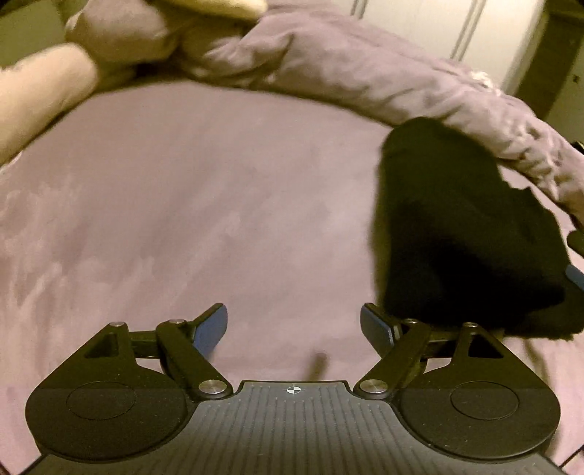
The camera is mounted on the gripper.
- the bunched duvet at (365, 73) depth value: 43.3 cm.
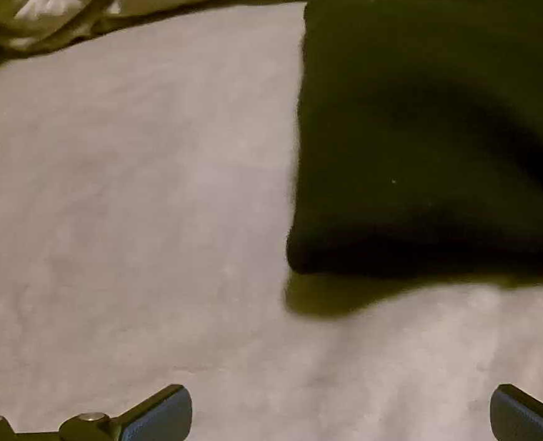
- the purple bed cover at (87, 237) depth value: 32.5 cm.
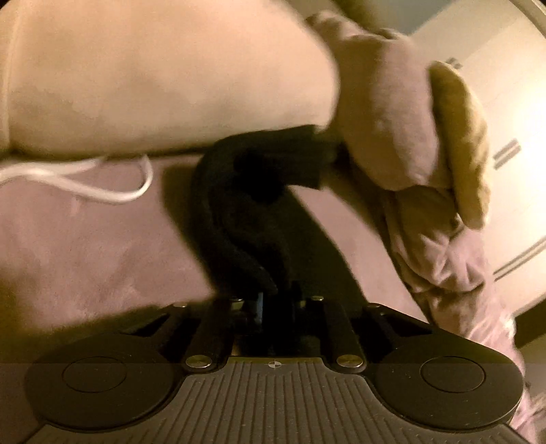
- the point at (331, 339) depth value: 7.1 cm.
